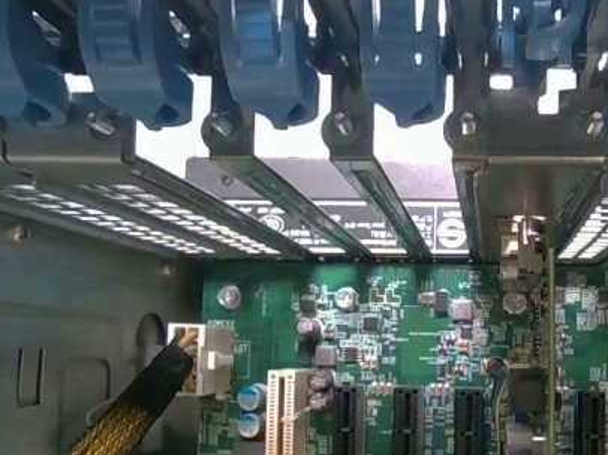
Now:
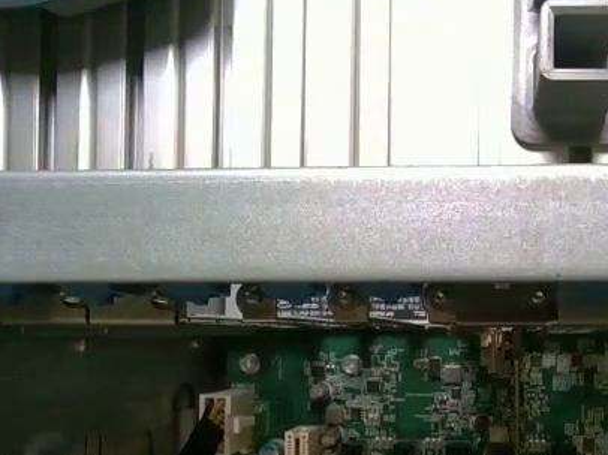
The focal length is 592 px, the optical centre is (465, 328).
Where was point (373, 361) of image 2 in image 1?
[371, 295]
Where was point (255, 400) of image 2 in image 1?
[234, 339]
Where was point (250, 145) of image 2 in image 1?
hidden
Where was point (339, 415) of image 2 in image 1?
[331, 356]
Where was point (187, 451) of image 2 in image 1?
[147, 374]
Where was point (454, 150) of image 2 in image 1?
hidden
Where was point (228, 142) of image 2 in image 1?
hidden
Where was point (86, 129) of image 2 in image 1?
hidden
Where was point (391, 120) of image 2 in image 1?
hidden
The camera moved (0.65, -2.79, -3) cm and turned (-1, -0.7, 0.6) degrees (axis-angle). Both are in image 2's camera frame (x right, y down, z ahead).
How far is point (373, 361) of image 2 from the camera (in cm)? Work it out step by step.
Match in image 1: (371, 295)
Lens distortion: small
With the camera's turn undone = (371, 295) rotated by (1, 0.7, -0.6) degrees = (378, 286)
Disparity in y = 286 − 361 = -75 px
Pixels from centre = 286 − 328 = -42 px
Depth = (focal length × move down − pixels from centre × move ahead) ÷ disparity = (592 × (-2.79) − (-42) × (-3)) ÷ (-75) = (-1651.68 − 126) ÷ (-75) = -1777.68 ÷ (-75) = 23.7 cm
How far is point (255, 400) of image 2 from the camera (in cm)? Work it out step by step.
Match in image 1: (234, 339)
Lens distortion: small
With the camera's turn undone = (234, 339) rotated by (1, 0.7, -0.6) degrees = (242, 331)
Disparity in y = 331 − 400 = -69 px
Pixels from centre = 331 − 328 = 3 px
Depth = (focal length × move down − pixels from centre × move ahead) ÷ disparity = (592 × (-2.79) − 3 × (-3)) ÷ (-69) = (-1651.68 − (-9)) ÷ (-69) = -1642.68 ÷ (-69) = 23.8 cm
